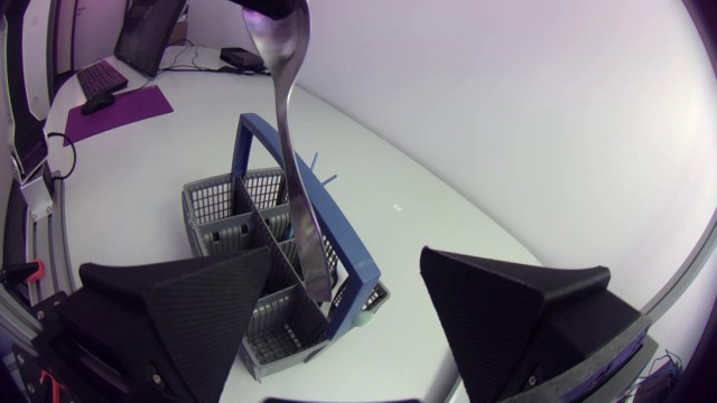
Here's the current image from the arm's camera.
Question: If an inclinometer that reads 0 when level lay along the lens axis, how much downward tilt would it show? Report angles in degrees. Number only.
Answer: 37

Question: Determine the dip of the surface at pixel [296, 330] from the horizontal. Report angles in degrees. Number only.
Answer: 87

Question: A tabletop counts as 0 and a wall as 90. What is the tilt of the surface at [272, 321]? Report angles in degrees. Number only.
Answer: 89

